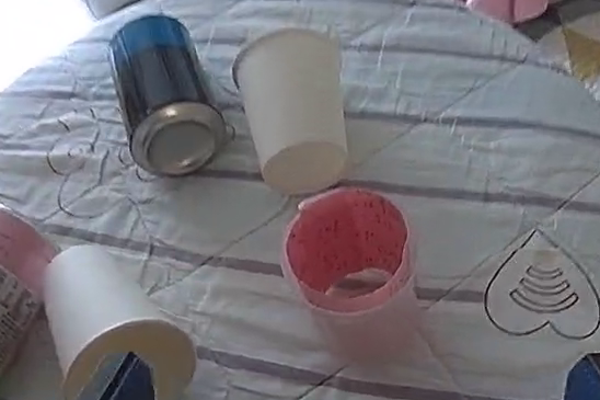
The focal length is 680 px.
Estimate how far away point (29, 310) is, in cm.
37.1
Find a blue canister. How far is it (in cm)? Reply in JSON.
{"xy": [176, 128], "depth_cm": 42.3}
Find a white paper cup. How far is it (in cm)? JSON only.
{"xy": [291, 69], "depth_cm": 41.5}
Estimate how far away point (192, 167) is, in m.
0.45
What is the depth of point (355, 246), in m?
0.35
